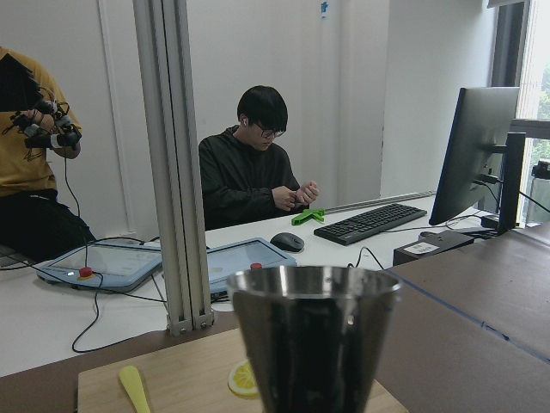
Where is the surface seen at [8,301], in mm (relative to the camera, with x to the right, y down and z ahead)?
(-629, 218, 935)

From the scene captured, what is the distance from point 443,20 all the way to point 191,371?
2522mm

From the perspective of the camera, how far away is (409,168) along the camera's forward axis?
8.177 feet

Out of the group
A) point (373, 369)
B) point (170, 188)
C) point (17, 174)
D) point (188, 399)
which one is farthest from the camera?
point (17, 174)

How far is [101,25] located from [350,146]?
1.590 meters

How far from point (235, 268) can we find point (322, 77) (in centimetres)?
186.5

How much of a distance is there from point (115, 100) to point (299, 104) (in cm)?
122.4

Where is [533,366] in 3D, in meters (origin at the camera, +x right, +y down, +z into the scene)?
(0.339, 0.208, 0.522)

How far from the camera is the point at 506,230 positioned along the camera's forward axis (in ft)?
3.539

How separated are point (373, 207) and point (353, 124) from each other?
3.643 ft

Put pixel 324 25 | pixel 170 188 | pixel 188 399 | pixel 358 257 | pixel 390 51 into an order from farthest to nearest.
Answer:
pixel 324 25
pixel 390 51
pixel 358 257
pixel 170 188
pixel 188 399

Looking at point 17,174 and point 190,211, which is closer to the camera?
point 190,211

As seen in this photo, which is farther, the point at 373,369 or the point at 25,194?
the point at 25,194

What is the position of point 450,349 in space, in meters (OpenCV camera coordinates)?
(0.246, 0.198, 0.561)

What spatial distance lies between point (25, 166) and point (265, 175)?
2.875ft

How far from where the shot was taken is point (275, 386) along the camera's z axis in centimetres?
21.7

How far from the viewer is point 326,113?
260.2 centimetres

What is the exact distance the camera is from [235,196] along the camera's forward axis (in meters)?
1.536

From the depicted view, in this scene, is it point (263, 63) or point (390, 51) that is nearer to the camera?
point (390, 51)

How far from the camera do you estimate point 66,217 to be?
1.349 m

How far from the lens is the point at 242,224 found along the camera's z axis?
154.5 cm

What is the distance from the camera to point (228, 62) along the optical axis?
251.3cm

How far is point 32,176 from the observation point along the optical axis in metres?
1.410
